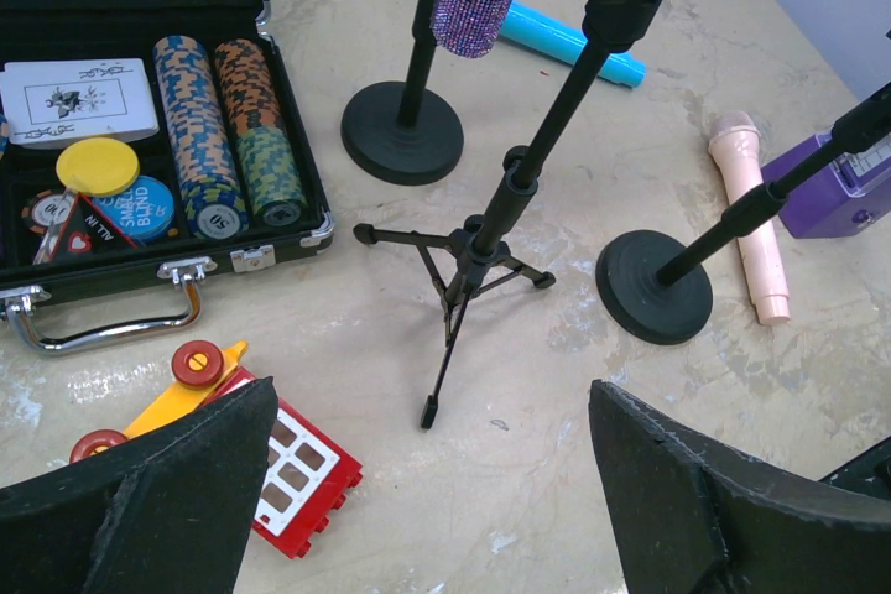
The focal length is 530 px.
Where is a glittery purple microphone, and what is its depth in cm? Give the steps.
Position in the image: (469, 42)
Opposite edges: (432, 29), (500, 29)
Size in pixels = 500 − 432 = 68 px
True size ≈ 3.6 cm
Distance from the camera = focal length × true size / size in pixels = 530 × 3.6 / 68 = 28.1 cm
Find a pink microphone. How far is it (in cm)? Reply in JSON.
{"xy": [735, 133], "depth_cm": 54.4}
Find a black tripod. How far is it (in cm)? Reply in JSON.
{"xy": [611, 25], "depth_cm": 18.9}
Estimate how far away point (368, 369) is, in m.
0.384
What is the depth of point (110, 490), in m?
0.075
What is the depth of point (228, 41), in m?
0.435
